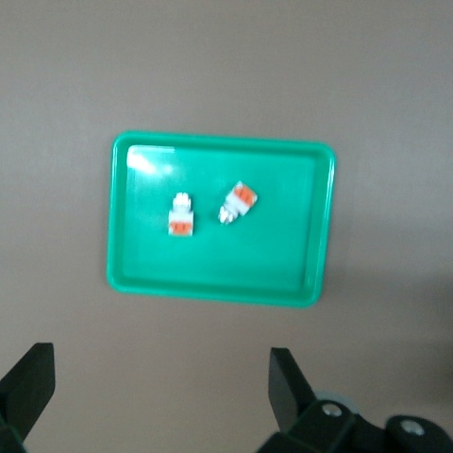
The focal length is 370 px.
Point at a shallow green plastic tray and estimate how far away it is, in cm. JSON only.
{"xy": [264, 259], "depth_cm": 58.9}
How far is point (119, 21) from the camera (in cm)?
55.3
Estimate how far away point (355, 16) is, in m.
0.536
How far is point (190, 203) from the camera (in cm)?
56.1
